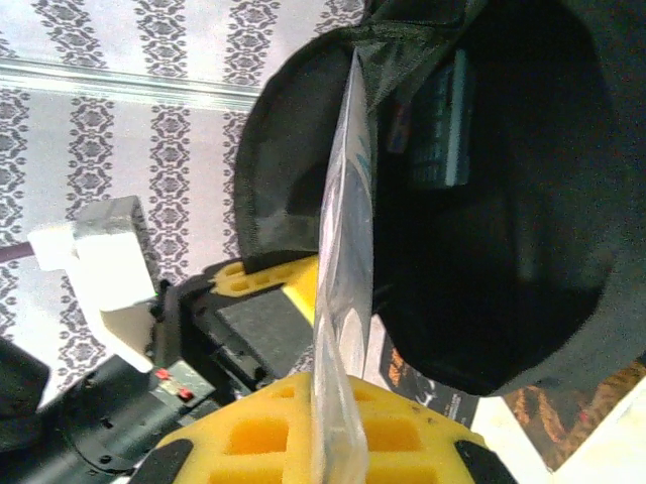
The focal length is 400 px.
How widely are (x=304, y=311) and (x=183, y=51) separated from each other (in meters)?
0.630

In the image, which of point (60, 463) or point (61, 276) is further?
point (61, 276)

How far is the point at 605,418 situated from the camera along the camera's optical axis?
27.3cm

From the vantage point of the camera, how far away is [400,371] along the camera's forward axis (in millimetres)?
551

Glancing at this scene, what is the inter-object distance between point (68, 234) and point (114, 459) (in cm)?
11.6

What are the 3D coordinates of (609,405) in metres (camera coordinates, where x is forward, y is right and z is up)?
(0.268, 0.195, -0.109)

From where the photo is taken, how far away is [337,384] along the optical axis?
0.069 metres

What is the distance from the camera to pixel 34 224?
2.190 feet

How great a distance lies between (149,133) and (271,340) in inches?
26.49

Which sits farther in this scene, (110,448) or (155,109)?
(155,109)

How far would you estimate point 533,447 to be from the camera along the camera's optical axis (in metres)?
0.344

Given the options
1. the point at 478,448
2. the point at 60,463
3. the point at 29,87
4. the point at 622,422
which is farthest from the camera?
the point at 29,87

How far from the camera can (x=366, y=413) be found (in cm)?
7.2

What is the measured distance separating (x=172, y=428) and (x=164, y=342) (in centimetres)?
4.8

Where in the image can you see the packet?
[343,262]

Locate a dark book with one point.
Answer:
(444, 121)

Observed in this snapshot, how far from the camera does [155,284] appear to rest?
0.185 m

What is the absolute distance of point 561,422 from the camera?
309 millimetres

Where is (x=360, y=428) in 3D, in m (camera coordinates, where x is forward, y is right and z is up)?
(0.064, 0.006, -0.029)
